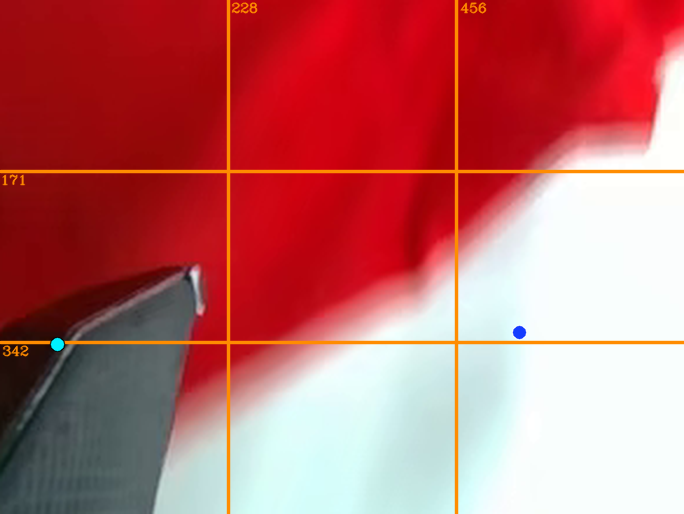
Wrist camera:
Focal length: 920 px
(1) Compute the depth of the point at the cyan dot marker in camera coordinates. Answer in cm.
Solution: 7.5
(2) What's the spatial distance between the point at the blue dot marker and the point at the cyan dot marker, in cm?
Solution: 8.5
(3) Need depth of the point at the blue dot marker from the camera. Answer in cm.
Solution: 14.4
